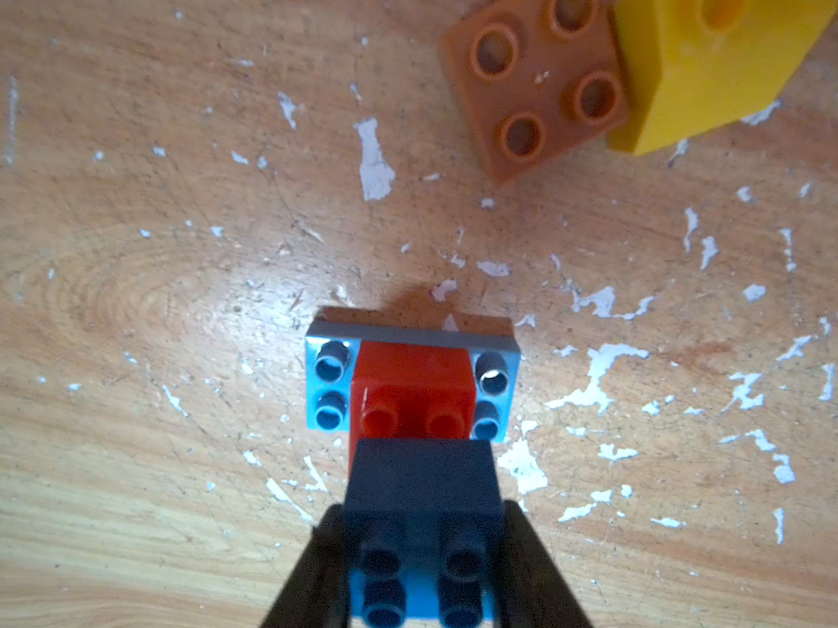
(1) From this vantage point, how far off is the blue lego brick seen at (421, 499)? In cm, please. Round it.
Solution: 8 centimetres.
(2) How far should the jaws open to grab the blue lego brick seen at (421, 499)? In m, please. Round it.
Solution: 0.03 metres.
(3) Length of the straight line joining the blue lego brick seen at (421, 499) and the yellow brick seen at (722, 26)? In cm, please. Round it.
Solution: 10 centimetres.
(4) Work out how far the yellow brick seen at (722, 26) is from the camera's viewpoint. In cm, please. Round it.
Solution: 7 centimetres.
